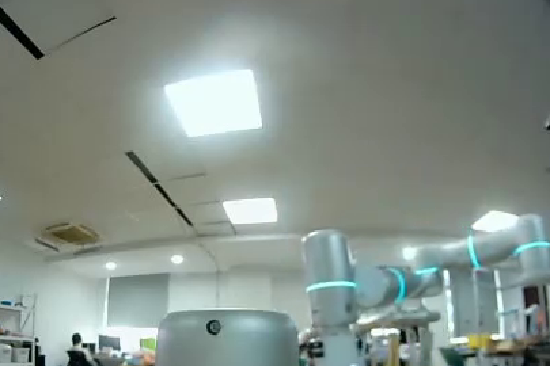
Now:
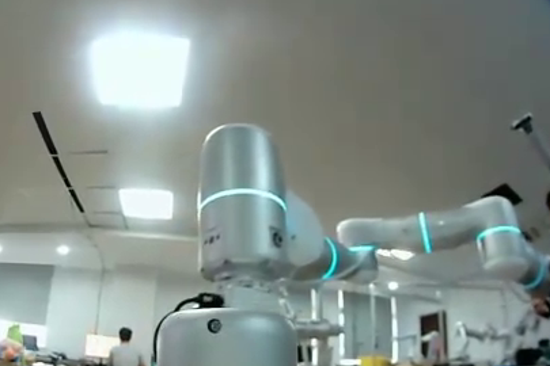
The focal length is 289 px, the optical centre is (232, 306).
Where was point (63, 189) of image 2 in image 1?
[168, 208]
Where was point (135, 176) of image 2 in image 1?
[235, 190]
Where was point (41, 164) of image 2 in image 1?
[143, 192]
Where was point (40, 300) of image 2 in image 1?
[159, 305]
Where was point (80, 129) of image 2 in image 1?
[175, 158]
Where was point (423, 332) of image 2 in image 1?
[526, 305]
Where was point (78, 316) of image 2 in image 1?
hidden
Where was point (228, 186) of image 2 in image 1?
[322, 281]
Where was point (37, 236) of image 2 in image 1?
[150, 251]
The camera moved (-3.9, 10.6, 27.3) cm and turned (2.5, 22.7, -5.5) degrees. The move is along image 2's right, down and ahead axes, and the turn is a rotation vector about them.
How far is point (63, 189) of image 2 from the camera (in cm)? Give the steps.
Match in image 1: (168, 208)
Lens distortion: too large to triangulate
Depth by eye ≈ 260.8 cm
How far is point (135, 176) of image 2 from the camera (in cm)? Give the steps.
Match in image 1: (235, 190)
Lens distortion: too large to triangulate
Depth by eye ≈ 256.8 cm
